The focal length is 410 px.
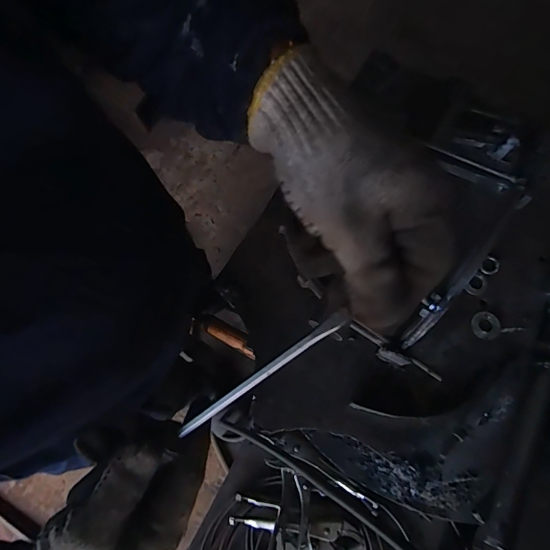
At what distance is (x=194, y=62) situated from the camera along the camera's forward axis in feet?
0.730

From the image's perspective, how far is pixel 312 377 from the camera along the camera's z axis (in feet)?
1.216

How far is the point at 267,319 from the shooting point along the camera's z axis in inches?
15.40

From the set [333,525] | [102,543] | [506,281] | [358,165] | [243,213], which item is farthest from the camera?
[243,213]

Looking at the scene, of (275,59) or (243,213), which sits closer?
(275,59)

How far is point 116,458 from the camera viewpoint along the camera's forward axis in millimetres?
254

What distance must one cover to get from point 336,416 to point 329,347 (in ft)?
0.199

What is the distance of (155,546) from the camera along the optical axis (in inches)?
10.11

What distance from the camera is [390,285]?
213 mm

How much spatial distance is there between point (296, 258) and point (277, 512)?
1.351 ft

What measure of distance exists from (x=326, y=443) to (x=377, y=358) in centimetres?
9.2

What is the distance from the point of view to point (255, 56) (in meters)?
0.205

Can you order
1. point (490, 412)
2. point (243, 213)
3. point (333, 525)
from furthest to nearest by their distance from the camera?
1. point (243, 213)
2. point (333, 525)
3. point (490, 412)

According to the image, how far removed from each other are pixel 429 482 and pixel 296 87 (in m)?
0.328

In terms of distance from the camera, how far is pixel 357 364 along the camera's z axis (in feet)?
1.239

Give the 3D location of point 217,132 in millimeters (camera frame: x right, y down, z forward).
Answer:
(-35, -88, 251)

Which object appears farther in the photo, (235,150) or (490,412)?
(235,150)

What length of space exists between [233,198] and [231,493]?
0.976 meters

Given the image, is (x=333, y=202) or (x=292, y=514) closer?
(x=333, y=202)

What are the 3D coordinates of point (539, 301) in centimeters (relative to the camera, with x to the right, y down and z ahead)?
(25.7, 2.6, 39.5)

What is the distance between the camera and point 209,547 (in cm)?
60.0

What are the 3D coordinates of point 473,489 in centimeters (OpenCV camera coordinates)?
(17.8, 19.2, 36.5)

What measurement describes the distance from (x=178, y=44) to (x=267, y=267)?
0.712ft
